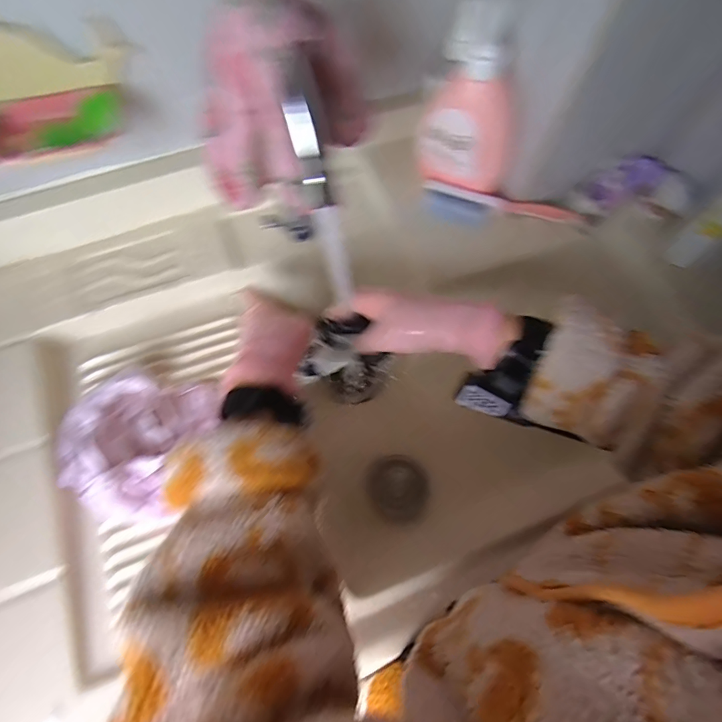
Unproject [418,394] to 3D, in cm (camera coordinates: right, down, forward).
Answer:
(9.0, 5.2, 66.7)

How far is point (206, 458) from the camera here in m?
0.277

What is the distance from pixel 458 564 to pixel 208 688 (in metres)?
0.273

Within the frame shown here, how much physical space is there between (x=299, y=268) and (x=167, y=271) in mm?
169

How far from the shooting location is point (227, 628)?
21.7 centimetres

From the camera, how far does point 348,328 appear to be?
414 mm

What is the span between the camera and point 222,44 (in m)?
0.265

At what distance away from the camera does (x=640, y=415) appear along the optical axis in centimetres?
31.6

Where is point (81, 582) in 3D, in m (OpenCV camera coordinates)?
(-0.268, 0.213, 0.411)

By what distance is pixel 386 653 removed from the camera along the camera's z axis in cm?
37.4

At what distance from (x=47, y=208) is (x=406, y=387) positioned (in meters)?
0.534

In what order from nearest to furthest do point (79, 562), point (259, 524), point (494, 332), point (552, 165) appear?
point (259, 524), point (494, 332), point (79, 562), point (552, 165)

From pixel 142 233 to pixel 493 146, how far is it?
1.477ft

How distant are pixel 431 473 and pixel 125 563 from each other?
1.254 ft

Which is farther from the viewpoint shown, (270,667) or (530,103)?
(530,103)

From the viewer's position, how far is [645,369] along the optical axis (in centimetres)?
30.8

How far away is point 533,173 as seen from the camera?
0.503 m

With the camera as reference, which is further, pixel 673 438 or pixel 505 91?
pixel 505 91

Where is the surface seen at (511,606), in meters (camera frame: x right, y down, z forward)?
(0.081, 0.132, 0.231)

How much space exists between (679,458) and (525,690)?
20.2cm

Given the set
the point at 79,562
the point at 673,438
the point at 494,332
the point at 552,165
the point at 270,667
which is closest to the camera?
the point at 270,667

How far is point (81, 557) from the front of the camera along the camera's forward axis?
16.48 inches

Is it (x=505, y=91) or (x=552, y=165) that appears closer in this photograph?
(x=505, y=91)
